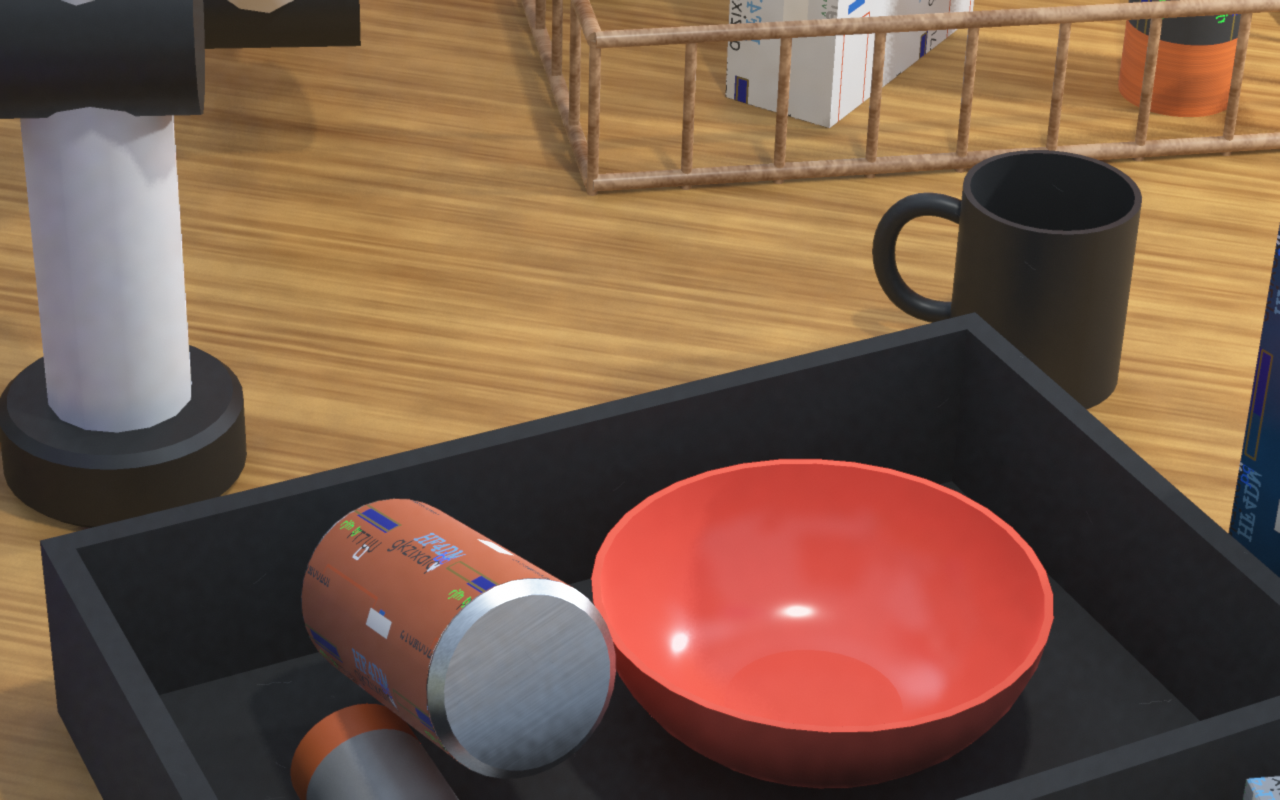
farther from lens, point (x=1004, y=426) or the can seen at (x=459, y=637)	point (x=1004, y=426)
nearer item, point (x=158, y=280) vs point (x=30, y=286)	point (x=158, y=280)
the mug seen at (x=1031, y=268) depth from viewpoint	117.9 cm
camera-to-bowl seen at (x=821, y=618) distance	107.2 cm
